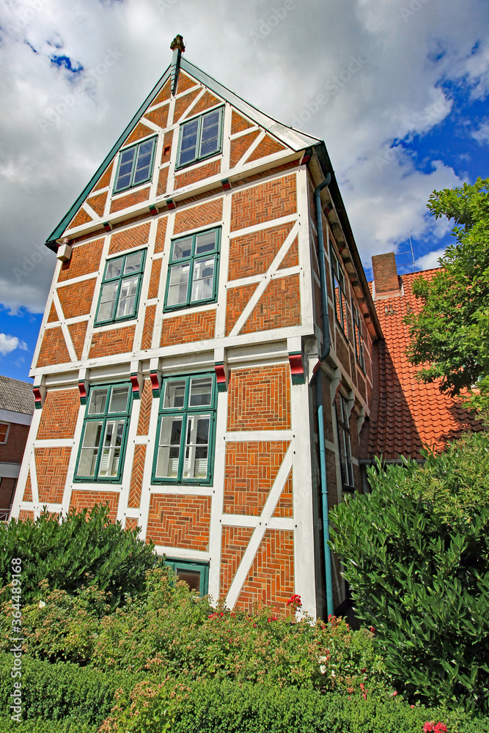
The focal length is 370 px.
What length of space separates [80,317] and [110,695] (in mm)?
8157

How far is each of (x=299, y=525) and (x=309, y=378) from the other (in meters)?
2.39

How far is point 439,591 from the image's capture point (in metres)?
3.55

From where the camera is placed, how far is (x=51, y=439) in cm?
897

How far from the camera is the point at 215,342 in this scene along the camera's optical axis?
7.25 meters

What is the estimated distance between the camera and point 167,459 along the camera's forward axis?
7.41 m

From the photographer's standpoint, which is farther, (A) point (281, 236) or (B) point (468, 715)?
(A) point (281, 236)

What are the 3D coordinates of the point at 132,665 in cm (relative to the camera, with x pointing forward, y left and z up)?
(378, 115, -306)

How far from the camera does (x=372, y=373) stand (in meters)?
14.1

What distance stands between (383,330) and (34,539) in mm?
14344

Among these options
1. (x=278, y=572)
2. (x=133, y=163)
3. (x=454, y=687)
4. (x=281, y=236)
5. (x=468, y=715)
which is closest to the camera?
(x=468, y=715)

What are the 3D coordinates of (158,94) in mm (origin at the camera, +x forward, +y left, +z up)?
(10789, 2506, 7958)

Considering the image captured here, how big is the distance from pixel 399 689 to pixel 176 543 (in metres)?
4.00

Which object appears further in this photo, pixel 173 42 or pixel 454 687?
pixel 173 42

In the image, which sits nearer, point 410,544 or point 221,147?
point 410,544

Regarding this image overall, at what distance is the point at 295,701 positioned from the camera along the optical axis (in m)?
3.12

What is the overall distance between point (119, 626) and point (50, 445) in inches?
225

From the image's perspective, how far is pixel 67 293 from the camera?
10.2m

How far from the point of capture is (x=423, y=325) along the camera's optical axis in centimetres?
791

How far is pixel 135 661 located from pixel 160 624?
469 millimetres

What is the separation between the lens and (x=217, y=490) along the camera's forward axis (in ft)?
21.3

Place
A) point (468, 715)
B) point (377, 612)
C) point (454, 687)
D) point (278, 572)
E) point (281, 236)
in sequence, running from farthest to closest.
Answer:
point (281, 236)
point (278, 572)
point (377, 612)
point (454, 687)
point (468, 715)

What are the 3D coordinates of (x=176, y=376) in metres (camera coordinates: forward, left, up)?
(7.76, 1.43, -0.21)
